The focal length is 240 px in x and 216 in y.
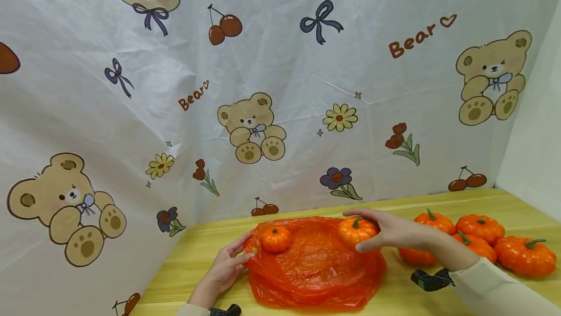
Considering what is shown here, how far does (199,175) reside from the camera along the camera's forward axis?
0.82 m

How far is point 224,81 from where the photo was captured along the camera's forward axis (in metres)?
0.65

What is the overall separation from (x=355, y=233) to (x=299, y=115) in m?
0.38

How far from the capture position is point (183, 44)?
2.202 ft

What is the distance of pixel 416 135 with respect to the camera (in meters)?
0.67

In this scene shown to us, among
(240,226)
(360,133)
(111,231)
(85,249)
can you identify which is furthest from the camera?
(240,226)

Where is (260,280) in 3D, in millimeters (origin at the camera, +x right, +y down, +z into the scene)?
(-44, 295, 509)

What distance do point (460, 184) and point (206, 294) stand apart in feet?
2.49

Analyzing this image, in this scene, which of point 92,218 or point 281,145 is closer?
point 92,218

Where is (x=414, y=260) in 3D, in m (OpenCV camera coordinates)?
(0.280, 0.238, 0.504)

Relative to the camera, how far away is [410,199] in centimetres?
73.2

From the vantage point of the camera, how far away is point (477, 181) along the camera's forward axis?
28.19 inches

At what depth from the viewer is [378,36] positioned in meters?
0.57

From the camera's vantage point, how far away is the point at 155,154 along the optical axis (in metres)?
0.63

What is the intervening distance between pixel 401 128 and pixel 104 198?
754 millimetres

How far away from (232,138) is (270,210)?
30.4 centimetres

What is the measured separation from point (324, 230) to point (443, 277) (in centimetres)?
33.6

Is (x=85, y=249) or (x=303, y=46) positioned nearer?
(x=85, y=249)

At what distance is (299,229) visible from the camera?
69.7 centimetres

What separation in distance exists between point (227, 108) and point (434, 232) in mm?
565

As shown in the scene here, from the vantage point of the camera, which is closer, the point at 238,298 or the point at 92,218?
the point at 92,218

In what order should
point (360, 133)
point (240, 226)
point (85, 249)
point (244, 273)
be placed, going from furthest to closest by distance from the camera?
point (240, 226), point (360, 133), point (244, 273), point (85, 249)

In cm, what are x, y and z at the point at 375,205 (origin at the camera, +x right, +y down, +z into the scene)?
(28.2, 15.8, 72.0)
